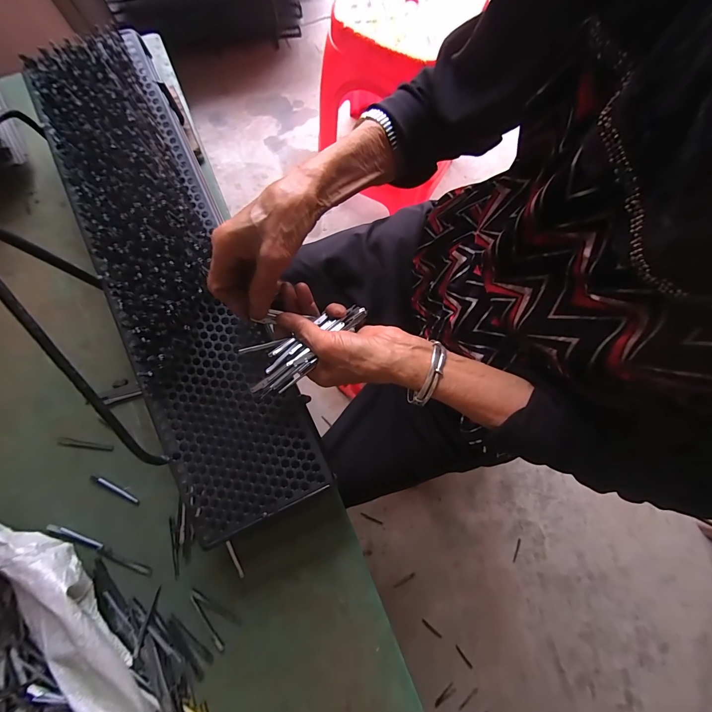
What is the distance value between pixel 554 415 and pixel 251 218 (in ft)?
0.98

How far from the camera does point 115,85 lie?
37.3 centimetres

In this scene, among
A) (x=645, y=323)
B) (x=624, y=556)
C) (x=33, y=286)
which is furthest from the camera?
(x=624, y=556)

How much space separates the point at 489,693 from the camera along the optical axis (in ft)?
2.92

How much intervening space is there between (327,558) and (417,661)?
76.0cm

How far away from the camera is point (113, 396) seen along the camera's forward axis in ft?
1.30

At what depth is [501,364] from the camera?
0.36 metres

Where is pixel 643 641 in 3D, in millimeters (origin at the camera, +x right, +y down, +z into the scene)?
(810, 803, 925)

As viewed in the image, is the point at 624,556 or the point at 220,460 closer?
the point at 220,460

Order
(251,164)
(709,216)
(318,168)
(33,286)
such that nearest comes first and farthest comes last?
(709,216) < (318,168) < (33,286) < (251,164)

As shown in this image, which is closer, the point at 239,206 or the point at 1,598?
the point at 1,598

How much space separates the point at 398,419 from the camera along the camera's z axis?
1.716ft

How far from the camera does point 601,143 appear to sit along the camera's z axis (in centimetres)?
18.1

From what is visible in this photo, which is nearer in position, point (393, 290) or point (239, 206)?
point (393, 290)

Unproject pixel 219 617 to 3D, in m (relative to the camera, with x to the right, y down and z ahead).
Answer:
(-0.151, 0.288, 0.362)

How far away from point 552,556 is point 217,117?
180.9cm

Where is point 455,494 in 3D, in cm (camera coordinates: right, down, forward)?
(28.8, 40.1, 95.4)

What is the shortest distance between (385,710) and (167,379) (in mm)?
427

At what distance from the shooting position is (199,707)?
0.35m

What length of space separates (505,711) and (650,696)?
0.41m

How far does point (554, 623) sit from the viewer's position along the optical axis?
87.8 centimetres

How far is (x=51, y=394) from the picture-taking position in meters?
0.41

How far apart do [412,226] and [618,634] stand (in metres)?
1.25
